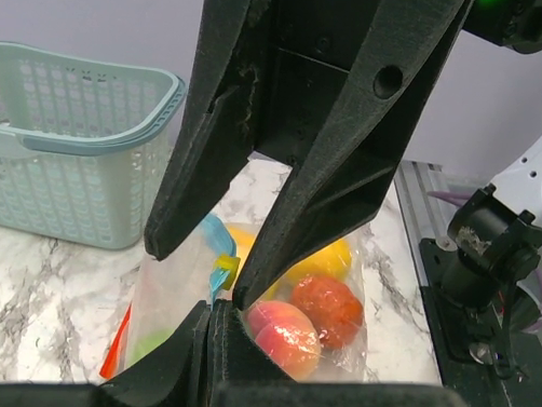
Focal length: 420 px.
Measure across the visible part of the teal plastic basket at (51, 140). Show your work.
Actual size ≈ 23.4 cm
Opposite edges: (10, 226), (45, 51)
Size in pixels = √((45 - 10)² + (226 - 51)²) = 178 px
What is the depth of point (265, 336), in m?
0.391
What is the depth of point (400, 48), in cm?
11.4
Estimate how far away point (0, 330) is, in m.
0.444
